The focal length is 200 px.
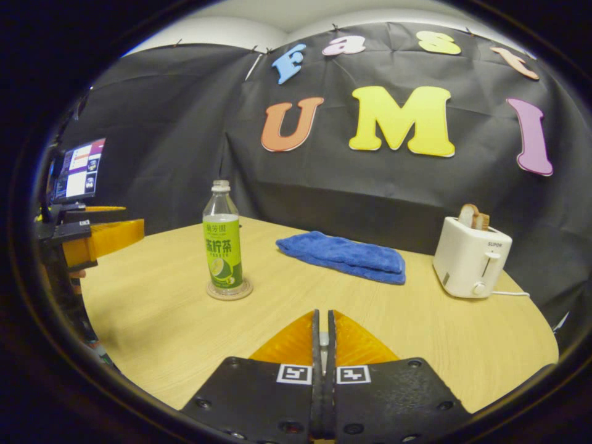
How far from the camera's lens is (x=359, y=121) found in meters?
0.573

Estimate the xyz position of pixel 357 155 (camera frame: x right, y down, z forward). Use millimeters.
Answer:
(198, -255, 596)

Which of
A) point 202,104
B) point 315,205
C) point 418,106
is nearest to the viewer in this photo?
point 418,106

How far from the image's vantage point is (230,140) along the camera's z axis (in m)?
0.945

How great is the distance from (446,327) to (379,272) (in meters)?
0.220

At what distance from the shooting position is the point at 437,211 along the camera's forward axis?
1.494 ft

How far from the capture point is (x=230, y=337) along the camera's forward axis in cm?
21.2

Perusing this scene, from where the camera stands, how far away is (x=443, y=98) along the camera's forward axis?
0.358 m

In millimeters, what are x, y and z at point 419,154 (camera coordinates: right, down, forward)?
(357, -237, 466)

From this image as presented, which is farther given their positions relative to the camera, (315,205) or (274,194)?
(274,194)

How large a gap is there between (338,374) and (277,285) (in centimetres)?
31.9

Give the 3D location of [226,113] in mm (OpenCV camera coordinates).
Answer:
(-438, -711, 925)

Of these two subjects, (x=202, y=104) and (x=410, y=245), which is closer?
(x=410, y=245)

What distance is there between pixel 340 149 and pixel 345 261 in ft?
1.444

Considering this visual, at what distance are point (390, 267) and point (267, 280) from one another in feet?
0.901

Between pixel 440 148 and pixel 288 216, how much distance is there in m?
0.635

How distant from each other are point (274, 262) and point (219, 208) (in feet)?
0.784

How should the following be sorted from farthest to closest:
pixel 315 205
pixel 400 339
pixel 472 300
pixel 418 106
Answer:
pixel 315 205 > pixel 418 106 > pixel 472 300 > pixel 400 339

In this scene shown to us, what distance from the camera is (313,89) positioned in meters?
0.670

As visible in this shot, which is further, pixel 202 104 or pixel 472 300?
pixel 202 104

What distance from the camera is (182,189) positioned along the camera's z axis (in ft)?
2.844

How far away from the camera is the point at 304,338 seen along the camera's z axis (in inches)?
3.89

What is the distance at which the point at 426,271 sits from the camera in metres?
0.414
